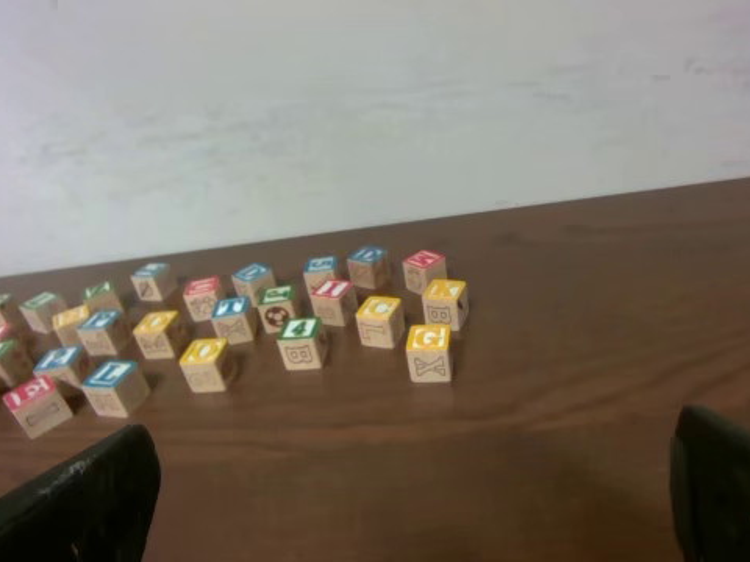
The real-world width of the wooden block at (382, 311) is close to 0.038 m.
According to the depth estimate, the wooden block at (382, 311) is 0.403 m from the camera.
